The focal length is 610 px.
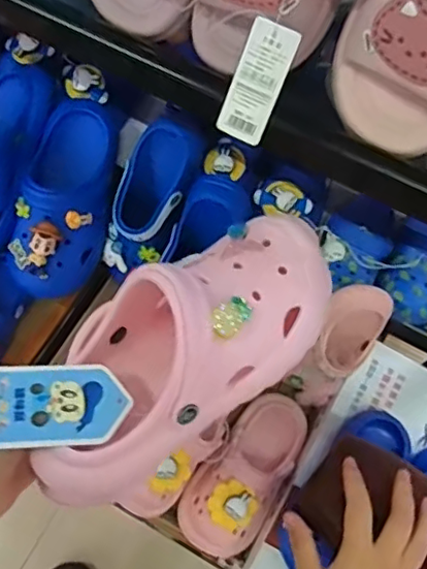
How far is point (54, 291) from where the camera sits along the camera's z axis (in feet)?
2.310

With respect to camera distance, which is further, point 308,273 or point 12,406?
point 308,273

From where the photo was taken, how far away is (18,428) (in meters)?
0.344

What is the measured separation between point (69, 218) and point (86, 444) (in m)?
0.384

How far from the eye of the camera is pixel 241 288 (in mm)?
382

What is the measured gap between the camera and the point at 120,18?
21.36 inches

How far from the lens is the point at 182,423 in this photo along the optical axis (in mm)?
352

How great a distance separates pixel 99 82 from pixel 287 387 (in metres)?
0.435

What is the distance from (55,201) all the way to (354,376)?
390 millimetres

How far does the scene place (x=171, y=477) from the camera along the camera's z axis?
614mm

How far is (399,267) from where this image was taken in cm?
68.0

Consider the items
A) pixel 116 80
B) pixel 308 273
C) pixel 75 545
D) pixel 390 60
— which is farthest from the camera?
pixel 75 545

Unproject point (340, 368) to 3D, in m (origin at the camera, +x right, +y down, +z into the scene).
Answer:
(0.135, 0.089, 0.650)

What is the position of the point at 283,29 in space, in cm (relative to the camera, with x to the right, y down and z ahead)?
(5.4, -19.7, 47.1)

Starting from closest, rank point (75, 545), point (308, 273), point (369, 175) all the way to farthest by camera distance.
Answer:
1. point (308, 273)
2. point (369, 175)
3. point (75, 545)

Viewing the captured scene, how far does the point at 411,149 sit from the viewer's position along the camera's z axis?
50.3 cm

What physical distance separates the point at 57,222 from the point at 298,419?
1.145ft

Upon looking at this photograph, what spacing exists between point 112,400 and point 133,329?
0.186ft

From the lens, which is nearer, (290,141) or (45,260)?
(45,260)

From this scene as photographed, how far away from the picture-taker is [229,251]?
0.395 m

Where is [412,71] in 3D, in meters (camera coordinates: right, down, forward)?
(0.143, -0.153, 0.439)

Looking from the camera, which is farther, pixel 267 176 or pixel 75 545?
pixel 75 545

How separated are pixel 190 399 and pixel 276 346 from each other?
6.8cm
